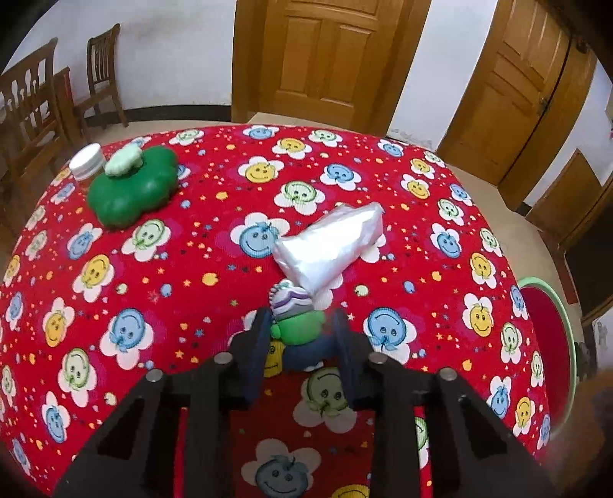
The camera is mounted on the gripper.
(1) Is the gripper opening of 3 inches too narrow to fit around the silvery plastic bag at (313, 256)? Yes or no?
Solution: no
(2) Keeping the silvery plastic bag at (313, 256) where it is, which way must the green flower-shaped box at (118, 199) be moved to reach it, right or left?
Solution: right
